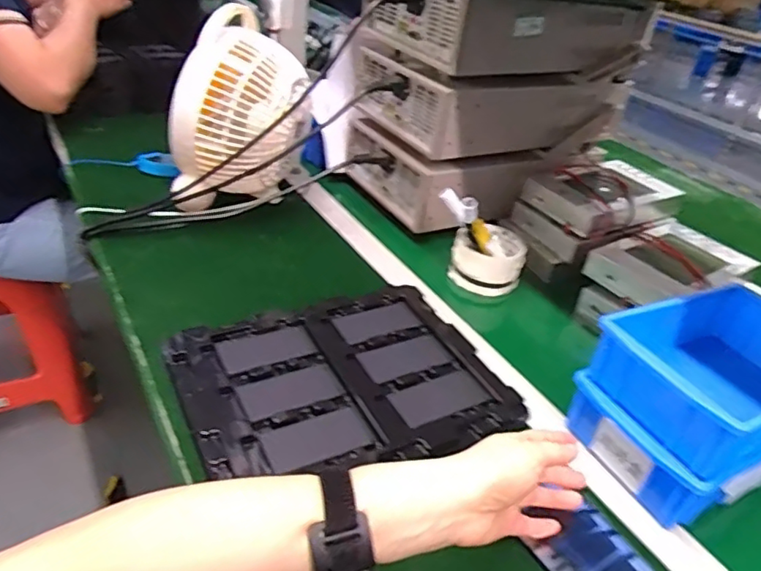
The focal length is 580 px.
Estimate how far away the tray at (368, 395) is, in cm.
52.9
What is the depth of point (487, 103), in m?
0.81
